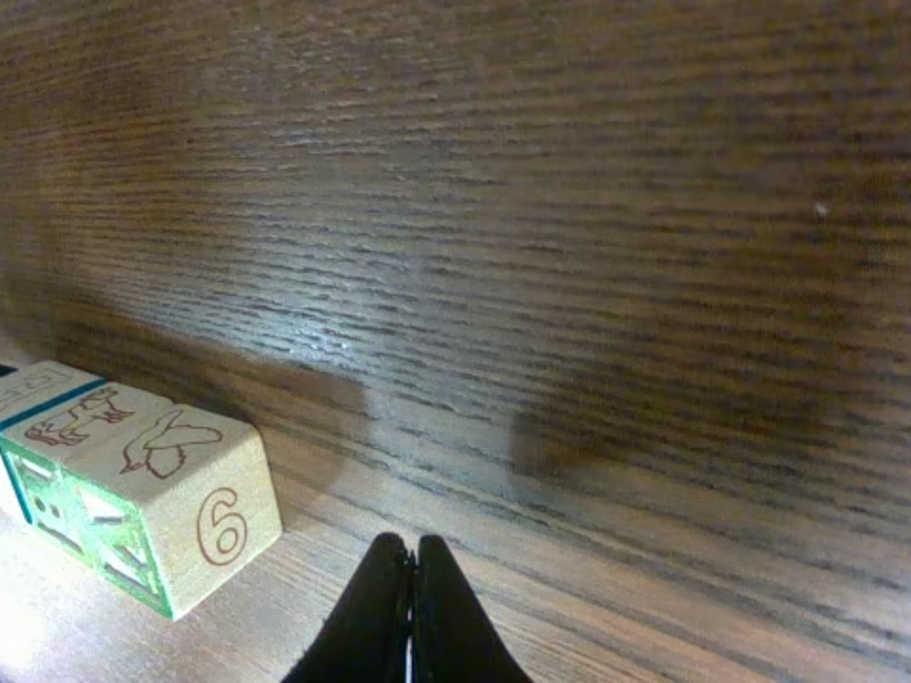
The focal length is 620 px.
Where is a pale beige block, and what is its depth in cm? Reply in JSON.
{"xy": [186, 467], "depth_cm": 11.7}
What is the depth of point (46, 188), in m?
0.15
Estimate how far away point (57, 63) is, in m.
0.13
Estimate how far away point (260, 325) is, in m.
0.12
